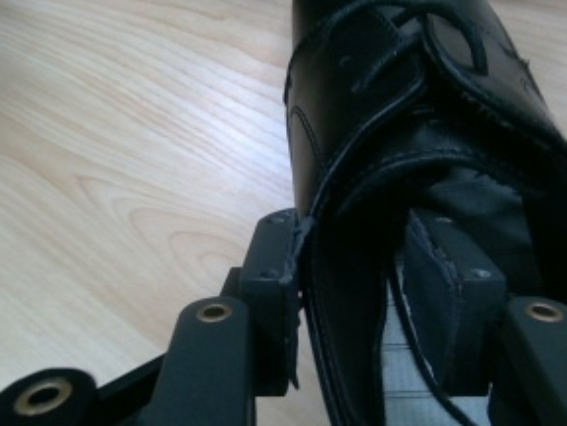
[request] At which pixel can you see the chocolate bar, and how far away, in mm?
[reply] Not visible.
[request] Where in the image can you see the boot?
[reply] (395, 83)
